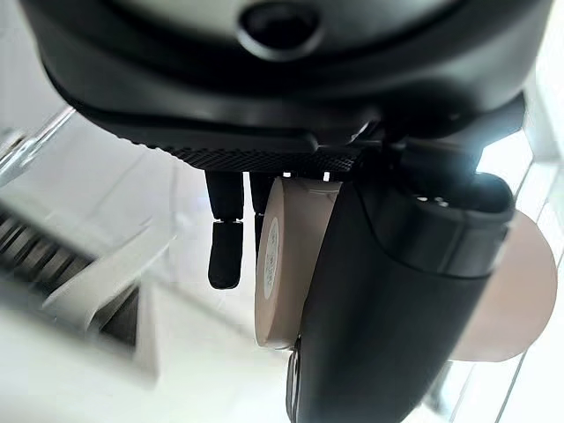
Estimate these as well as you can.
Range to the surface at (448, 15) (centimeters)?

~4.2 cm

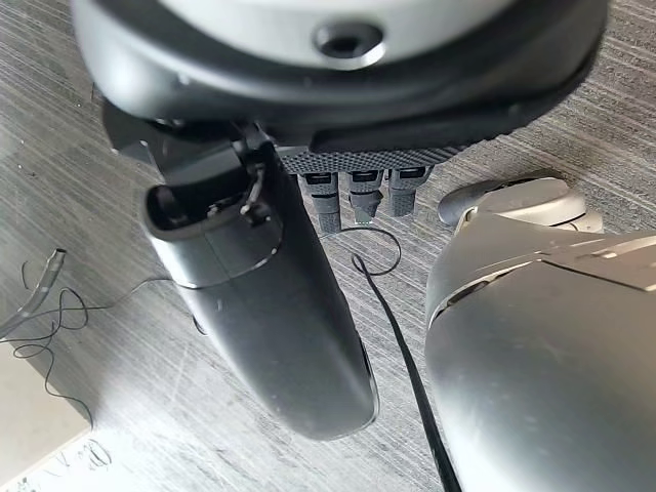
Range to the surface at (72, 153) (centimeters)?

~101.4 cm

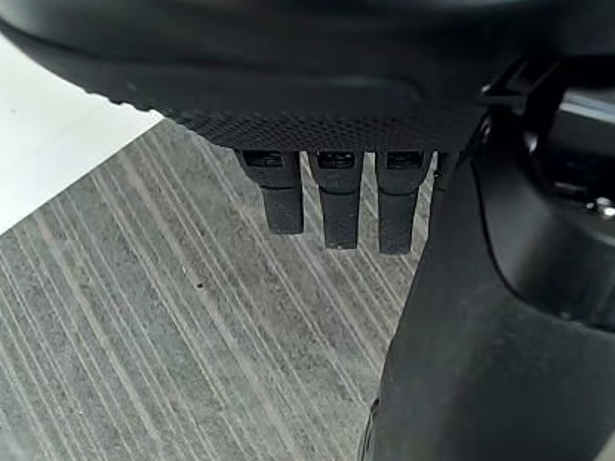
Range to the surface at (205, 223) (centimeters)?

~61.5 cm

